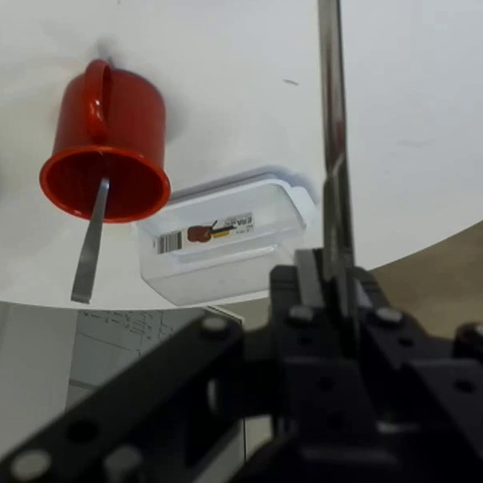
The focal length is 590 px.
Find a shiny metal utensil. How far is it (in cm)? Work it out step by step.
Pixel: (93, 235)
Edges: (79, 302), (106, 178)
Apparent span = sqrt((106 - 79)^2 + (302 - 178)^2) = 127 px
True span ≈ 9.7 cm
Distance = focal length * true span / apparent span = 590 * 9.7 / 127 = 45.1 cm
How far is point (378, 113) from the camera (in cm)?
45.5
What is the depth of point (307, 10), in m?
0.38
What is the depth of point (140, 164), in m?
0.43
